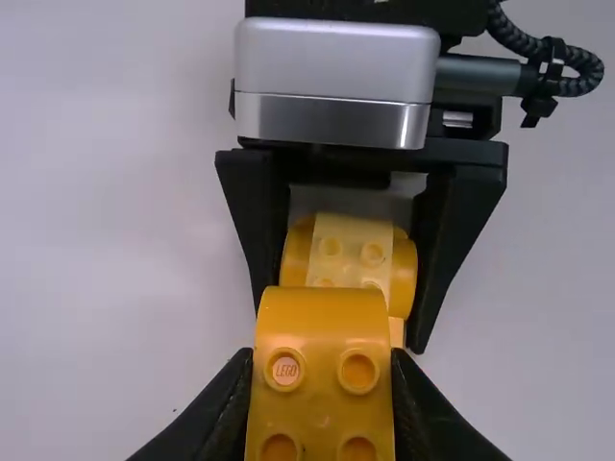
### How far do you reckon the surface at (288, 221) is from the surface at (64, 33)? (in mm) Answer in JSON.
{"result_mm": 237}

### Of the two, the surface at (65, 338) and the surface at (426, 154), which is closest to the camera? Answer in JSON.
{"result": "surface at (426, 154)"}

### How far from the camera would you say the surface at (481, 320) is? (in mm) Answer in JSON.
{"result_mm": 173}

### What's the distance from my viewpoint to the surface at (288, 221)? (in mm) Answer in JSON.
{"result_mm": 198}

